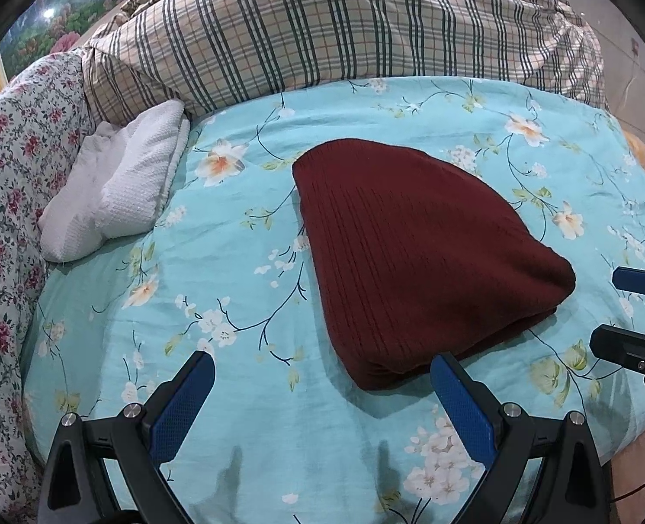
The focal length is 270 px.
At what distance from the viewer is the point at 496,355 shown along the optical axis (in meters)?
0.182

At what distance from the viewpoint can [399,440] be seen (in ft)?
0.520

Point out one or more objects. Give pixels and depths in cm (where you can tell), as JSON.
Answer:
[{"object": "folded white towel", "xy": [115, 198], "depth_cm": 31.6}, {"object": "blue floral bedsheet", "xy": [241, 298], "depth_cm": 26.0}, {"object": "rose-patterned pillow", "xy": [12, 159]}, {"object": "dark red knitted garment", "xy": [418, 262], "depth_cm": 17.3}, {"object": "plaid quilt", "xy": [327, 43]}]

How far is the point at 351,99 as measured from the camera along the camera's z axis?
0.445 metres

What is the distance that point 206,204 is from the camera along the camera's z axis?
0.356m

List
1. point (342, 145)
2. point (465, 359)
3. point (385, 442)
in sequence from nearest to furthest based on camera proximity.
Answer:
point (385, 442) < point (465, 359) < point (342, 145)

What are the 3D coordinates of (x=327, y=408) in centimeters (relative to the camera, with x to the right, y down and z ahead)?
(0.4, 11.1, 18.3)

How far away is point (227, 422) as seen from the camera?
183 millimetres

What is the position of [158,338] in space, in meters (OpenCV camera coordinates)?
(-0.177, 0.080, 0.239)

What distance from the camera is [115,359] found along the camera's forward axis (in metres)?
0.228

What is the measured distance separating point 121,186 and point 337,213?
0.356 meters

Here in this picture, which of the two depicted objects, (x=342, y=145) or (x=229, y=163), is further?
(x=229, y=163)

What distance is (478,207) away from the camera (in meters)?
0.218

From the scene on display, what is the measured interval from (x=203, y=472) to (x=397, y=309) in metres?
0.207

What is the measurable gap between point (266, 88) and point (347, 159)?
361 mm

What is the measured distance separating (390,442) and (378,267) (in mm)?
130

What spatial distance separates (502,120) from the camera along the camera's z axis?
37.6cm

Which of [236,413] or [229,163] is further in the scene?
[229,163]
